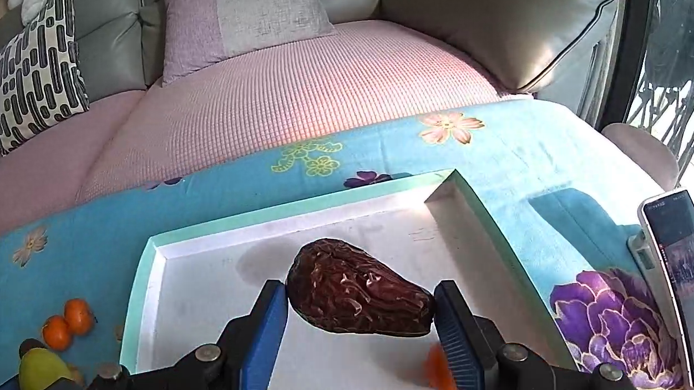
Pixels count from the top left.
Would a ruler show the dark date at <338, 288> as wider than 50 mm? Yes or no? No
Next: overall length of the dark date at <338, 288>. 52 mm
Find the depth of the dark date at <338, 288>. 108 mm
